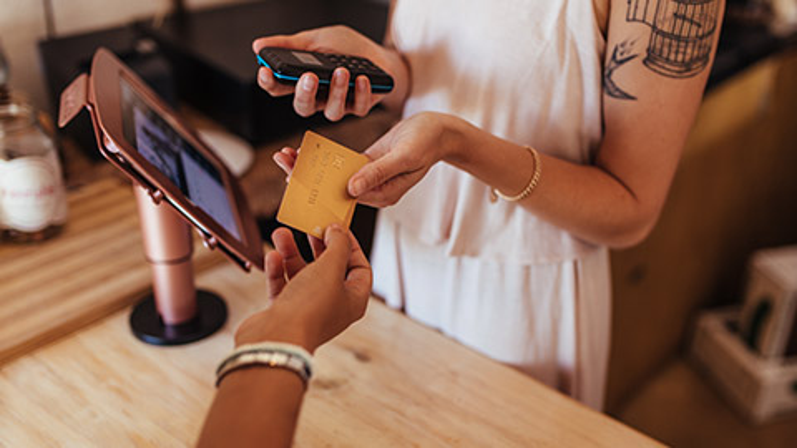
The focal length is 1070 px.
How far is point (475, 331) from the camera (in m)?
1.150
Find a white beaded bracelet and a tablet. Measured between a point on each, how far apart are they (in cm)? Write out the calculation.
White beaded bracelet: pixel (268, 359), depth ≈ 74.6 cm
Tablet: pixel (163, 156), depth ≈ 95.8 cm
Difference across the image ≈ 19.5 cm
Depth difference = 95.8 − 74.6 = 21.2 cm
Straight-line distance = √(difference across the image² + depth difference²) = √(19.5² + 21.2²) = 28.8 cm
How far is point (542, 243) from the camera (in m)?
1.088
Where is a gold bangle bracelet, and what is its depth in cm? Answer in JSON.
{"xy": [528, 186], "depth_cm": 98.5}
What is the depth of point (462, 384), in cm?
97.7
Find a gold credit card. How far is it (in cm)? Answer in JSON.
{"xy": [319, 186], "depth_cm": 87.0}
